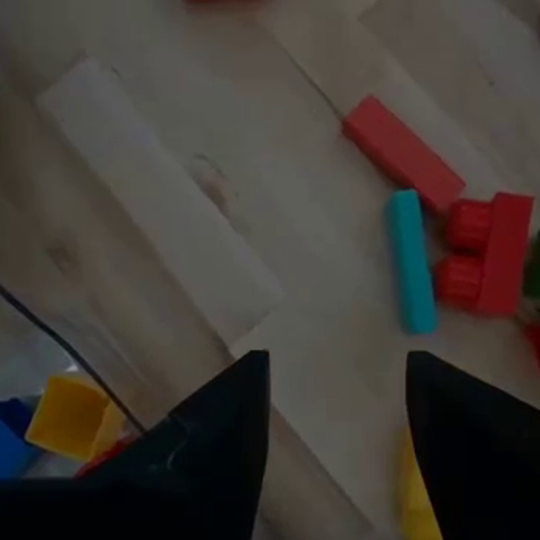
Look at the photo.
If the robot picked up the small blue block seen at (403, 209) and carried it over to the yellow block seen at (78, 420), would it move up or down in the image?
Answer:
Down
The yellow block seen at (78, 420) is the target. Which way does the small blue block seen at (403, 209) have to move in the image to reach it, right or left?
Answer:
Left
